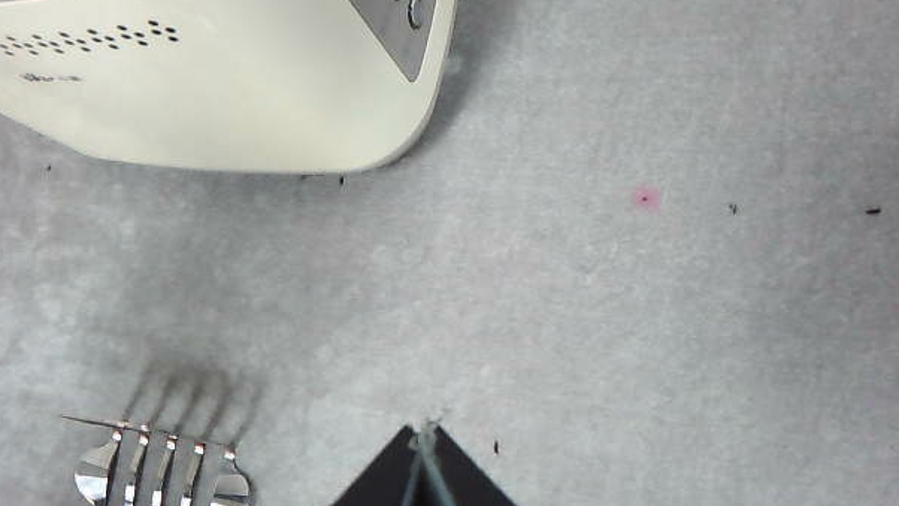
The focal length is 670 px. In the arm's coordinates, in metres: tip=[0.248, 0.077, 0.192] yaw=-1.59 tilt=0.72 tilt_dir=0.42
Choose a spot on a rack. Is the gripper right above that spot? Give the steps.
Rack: pixel (169, 484)
Going straight down, the gripper lands at: (570, 470)
Gap right in the image ≈ -0.214 m
Gap up in the image ≈ -0.006 m
Image right, in the arm's axes = (cos(yaw), sin(yaw)) = (cos(-1.59), sin(-1.59)) = (-0.019, -1.000)
Image up, in the arm's axes = (-sin(yaw), cos(yaw)) = (1.000, -0.019)
Move = gap right * image right + gap up * image up = -0.214 * (-0.019, -1.000) + (-0.006) * (1.000, -0.019) = (-0.002, 0.214) m
New position = tip + move = (0.248, 0.077) + (-0.002, 0.214) = (0.246, 0.291) m
Length of the move = sqrt((-0.002)^2 + 0.214^2) = 0.214 m
Lined up (within 0.02 m)? 0.214 >= 0.02, so no
